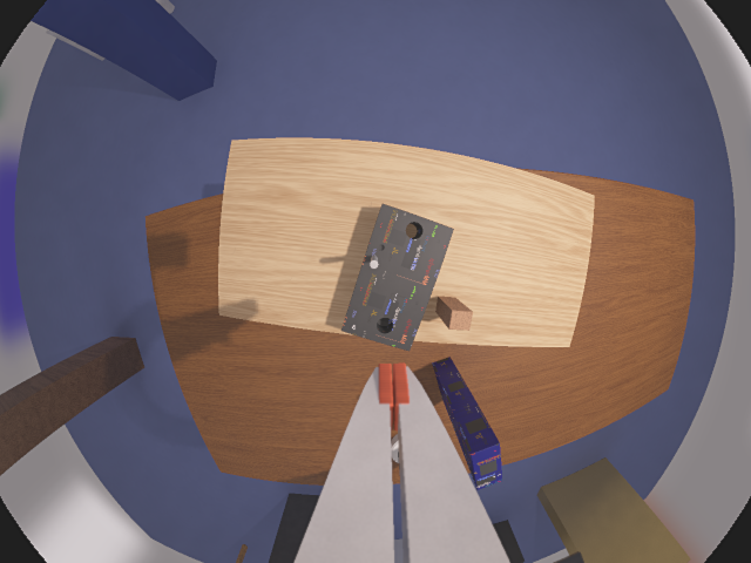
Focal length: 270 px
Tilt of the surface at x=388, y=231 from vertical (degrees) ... 90
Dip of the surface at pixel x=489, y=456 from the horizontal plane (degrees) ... 0
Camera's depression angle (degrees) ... 80
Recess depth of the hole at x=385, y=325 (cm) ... 3.0
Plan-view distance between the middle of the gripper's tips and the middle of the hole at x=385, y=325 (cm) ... 4.8
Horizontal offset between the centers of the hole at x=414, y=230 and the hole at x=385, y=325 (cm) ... 13.0
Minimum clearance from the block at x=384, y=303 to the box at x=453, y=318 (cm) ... 2.4
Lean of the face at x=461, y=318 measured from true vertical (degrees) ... 89
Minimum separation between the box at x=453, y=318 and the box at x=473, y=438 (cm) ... 7.6
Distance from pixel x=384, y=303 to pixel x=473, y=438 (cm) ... 19.9
